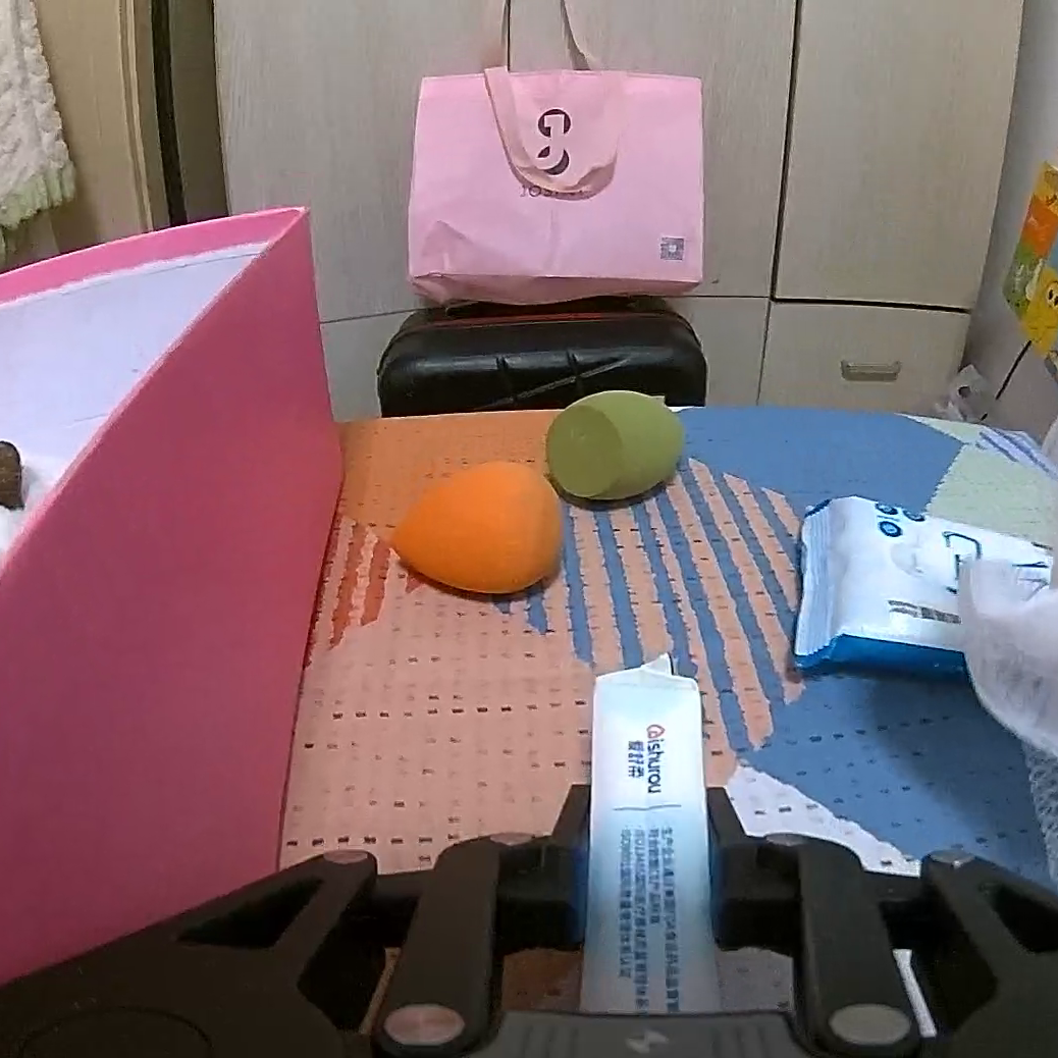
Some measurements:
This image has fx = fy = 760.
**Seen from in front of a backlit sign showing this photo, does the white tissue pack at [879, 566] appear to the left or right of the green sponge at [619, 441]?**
Right.

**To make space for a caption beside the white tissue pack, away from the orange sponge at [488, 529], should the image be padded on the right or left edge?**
Right.

